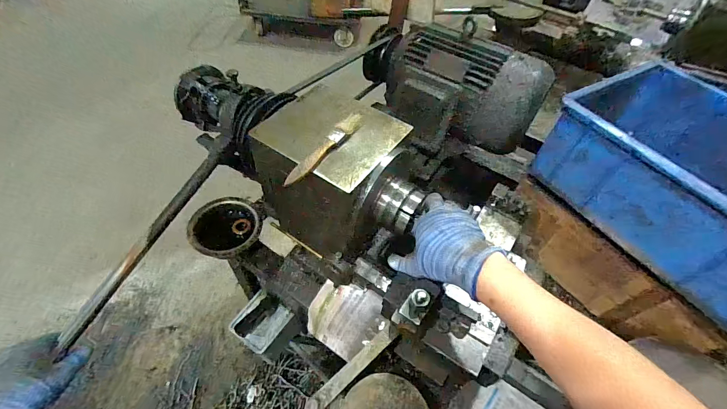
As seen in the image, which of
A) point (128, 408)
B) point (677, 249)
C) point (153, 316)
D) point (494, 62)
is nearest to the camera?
point (677, 249)

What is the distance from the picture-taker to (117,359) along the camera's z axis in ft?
3.956

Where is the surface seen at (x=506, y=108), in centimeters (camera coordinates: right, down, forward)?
(26.5, -17.7, 62.7)

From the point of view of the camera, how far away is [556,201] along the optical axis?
0.578 m

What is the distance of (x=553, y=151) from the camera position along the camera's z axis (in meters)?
0.551

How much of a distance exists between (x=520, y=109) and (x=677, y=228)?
11.61 inches

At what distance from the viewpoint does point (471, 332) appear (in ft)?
1.317

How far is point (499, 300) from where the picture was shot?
1.029 ft

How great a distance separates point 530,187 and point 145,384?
1.357 m

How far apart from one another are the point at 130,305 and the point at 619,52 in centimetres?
190.3

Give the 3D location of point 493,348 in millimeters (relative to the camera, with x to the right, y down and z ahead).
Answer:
(171, 189, 445)

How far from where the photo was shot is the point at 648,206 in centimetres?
46.6

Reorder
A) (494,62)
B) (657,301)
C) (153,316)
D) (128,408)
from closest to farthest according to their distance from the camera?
1. (657,301)
2. (494,62)
3. (128,408)
4. (153,316)

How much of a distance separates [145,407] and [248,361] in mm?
338

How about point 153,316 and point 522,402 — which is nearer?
point 522,402

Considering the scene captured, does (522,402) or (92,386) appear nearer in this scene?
(522,402)

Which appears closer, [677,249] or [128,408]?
[677,249]

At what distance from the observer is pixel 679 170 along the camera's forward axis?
0.422m

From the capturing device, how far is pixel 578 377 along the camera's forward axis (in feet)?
0.840

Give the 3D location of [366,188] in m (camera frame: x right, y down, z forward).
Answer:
(0.004, -0.020, 0.424)

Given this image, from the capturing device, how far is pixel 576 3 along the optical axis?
223.9cm

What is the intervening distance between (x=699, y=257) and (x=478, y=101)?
1.287 feet

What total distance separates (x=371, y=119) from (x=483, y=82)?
27.8cm
